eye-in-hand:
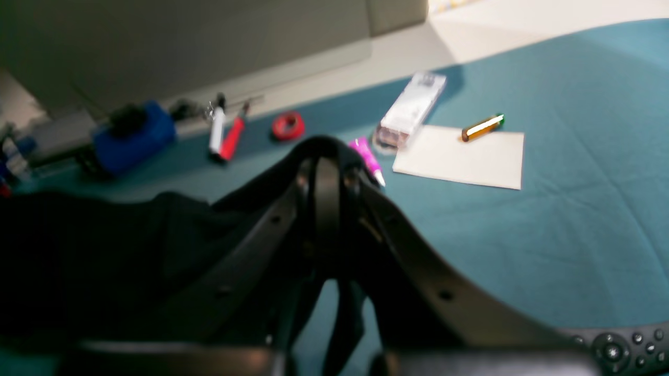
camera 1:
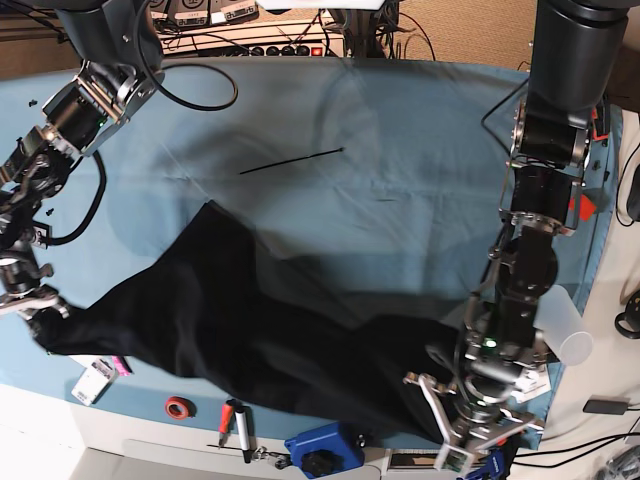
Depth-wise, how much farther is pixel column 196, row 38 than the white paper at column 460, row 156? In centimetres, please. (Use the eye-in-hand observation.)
13.6
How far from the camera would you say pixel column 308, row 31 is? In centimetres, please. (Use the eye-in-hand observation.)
51.1
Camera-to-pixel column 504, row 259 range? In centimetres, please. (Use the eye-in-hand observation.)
27.2
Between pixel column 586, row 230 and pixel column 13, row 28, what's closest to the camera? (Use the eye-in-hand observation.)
pixel column 586, row 230
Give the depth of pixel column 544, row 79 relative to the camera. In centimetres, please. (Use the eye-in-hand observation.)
39.8
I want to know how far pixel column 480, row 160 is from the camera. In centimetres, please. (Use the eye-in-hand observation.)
34.0
